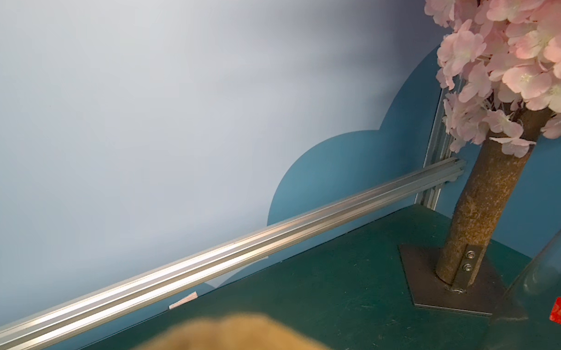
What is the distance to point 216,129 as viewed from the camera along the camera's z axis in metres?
0.423

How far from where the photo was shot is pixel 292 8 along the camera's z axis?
0.427m

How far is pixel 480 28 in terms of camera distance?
385 mm

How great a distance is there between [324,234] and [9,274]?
490 millimetres

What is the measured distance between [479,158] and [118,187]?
1.544 ft

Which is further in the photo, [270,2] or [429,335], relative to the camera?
[429,335]

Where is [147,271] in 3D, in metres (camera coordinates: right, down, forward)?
(-0.200, 0.136, 0.431)

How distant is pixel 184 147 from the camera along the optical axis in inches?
15.93

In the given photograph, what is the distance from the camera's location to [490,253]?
0.586m

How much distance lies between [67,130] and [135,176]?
9.0 cm

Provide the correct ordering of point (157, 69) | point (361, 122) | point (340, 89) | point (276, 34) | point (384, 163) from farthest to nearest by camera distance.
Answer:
1. point (384, 163)
2. point (361, 122)
3. point (340, 89)
4. point (276, 34)
5. point (157, 69)

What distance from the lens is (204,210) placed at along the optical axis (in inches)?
17.91

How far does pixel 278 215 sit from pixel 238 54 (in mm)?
255

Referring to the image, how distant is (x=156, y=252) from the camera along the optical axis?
1.415ft

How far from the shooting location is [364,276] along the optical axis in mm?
525

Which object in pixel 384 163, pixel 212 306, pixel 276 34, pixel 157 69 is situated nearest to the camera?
pixel 157 69

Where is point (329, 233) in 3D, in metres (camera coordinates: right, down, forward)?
(0.091, 0.109, 0.604)

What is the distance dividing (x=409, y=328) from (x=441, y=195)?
36.4 cm

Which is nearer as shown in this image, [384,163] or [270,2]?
[270,2]

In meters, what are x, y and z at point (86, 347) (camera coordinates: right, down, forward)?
(-0.271, 0.225, 0.385)

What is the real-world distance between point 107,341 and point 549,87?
584mm

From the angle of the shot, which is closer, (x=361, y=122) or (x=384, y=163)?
(x=361, y=122)

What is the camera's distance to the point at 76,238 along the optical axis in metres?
0.361
